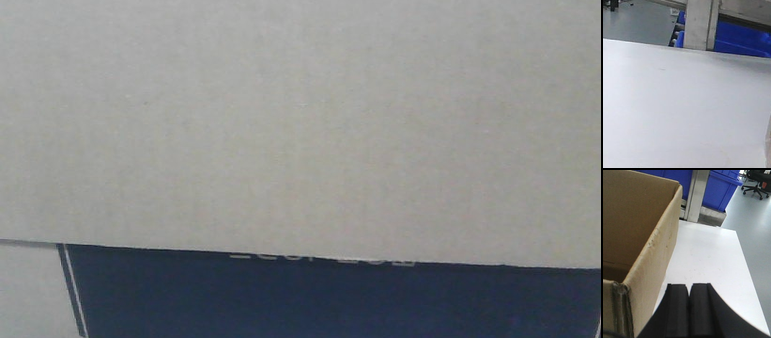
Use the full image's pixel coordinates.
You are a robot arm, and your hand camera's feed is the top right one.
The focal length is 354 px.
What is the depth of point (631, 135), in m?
0.444
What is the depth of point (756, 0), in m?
0.719
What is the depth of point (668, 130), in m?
0.464
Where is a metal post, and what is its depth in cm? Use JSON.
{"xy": [703, 6], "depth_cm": 70.8}
